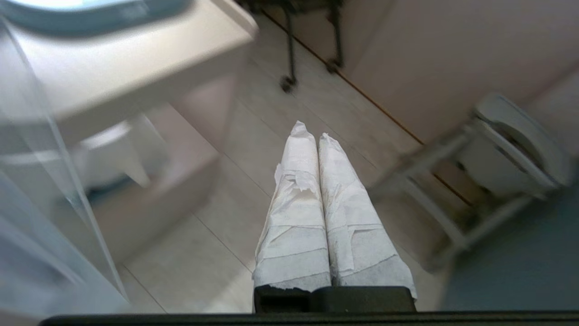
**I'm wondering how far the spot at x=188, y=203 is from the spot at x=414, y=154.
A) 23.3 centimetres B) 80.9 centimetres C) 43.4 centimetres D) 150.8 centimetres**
D

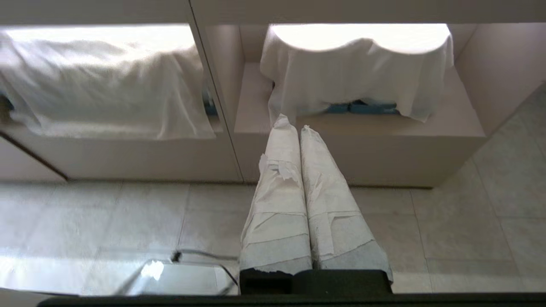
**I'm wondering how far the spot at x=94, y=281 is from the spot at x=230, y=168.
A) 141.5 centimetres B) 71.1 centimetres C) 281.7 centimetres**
B

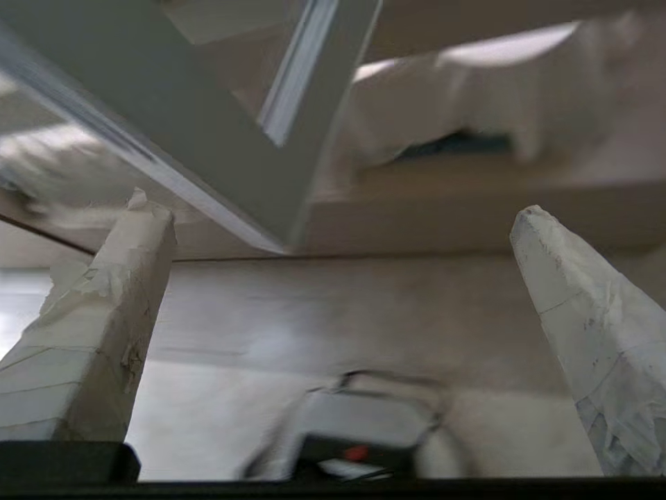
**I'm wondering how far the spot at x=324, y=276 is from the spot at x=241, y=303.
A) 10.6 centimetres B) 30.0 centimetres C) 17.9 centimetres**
B

